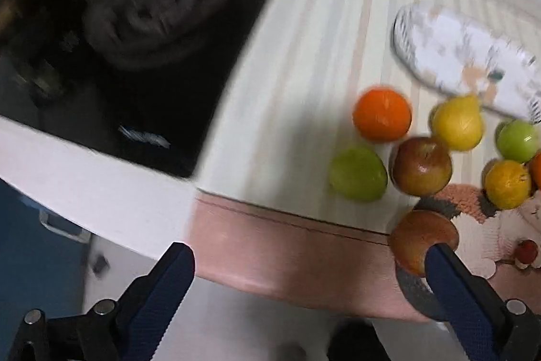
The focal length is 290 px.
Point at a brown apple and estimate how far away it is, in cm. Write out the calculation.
Position in the image: (421, 162)
Endpoints: (414, 136), (426, 195)
Apparent size = sqrt((426 - 414)**2 + (195 - 136)**2) = 60 px
Actual size ~ 6.0 cm
Distance = focal length * actual size / apparent size = 290 * 6.0 / 60 = 29.0 cm
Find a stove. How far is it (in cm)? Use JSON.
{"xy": [151, 117], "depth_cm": 32.7}
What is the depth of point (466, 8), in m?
0.42
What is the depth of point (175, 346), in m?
0.89
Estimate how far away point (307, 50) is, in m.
0.37
